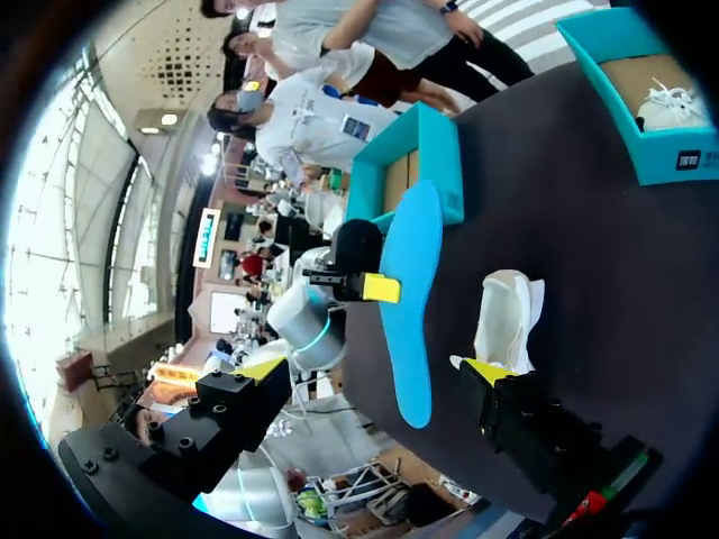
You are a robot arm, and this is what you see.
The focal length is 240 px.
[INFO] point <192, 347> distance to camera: 497.4 cm
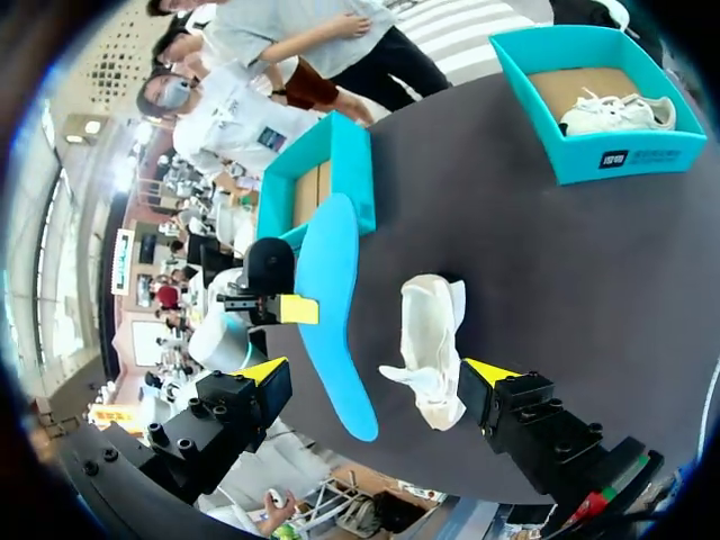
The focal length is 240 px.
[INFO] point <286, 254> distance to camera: 29.8 cm
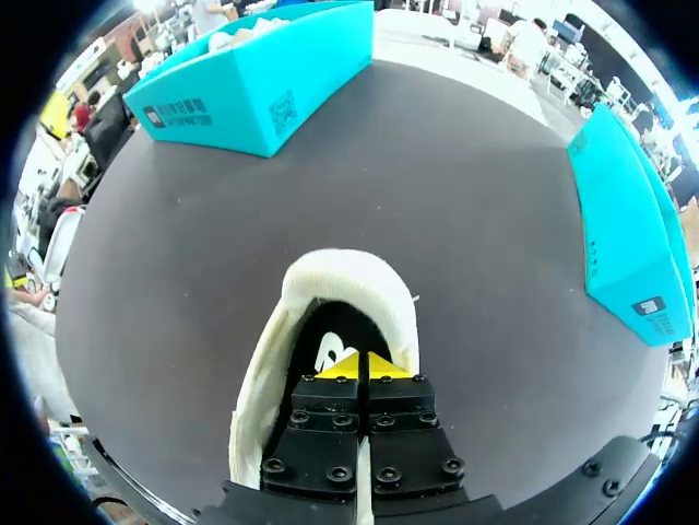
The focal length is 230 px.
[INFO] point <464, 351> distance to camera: 17.0 cm
